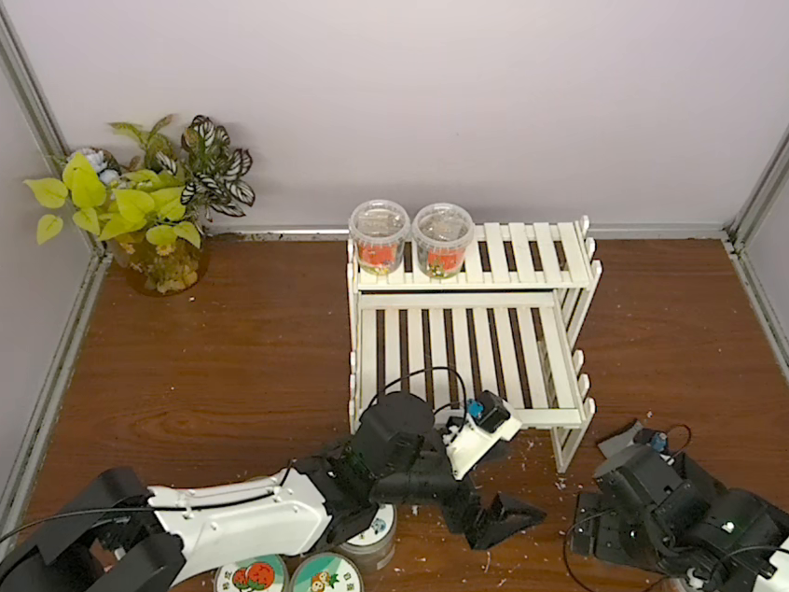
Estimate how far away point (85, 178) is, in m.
0.97
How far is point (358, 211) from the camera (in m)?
0.78
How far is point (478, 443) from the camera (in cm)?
70.1
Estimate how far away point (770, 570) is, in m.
0.52
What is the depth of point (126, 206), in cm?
95.7
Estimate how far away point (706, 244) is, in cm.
123.9
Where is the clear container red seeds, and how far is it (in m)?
(380, 227), 0.768 m
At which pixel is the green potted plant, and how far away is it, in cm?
(152, 206), 97.8 cm
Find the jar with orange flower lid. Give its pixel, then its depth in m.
(327, 591), 0.761 m
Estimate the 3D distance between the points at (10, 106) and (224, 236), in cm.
41.1
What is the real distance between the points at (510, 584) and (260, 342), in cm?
52.1
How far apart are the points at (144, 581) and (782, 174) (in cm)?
113.7
